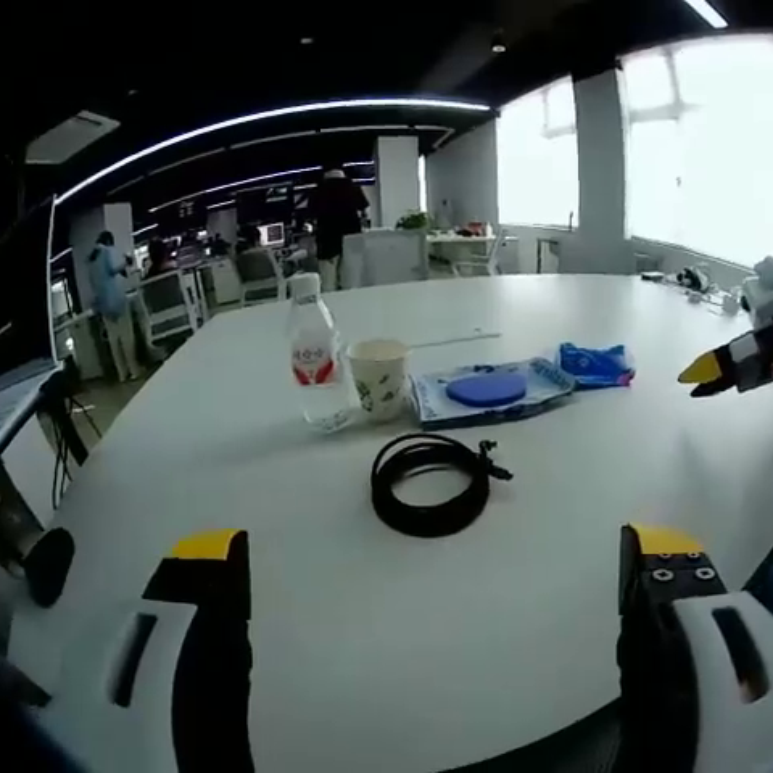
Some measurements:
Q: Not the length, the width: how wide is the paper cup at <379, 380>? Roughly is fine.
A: 6 centimeters
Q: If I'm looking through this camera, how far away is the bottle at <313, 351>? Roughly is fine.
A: Depth: 33 centimeters.
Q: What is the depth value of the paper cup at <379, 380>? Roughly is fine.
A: It's roughly 37 centimeters from the lens.
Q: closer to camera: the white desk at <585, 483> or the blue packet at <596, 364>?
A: It's the white desk.
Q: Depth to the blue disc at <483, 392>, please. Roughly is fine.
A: That's 43 centimeters.
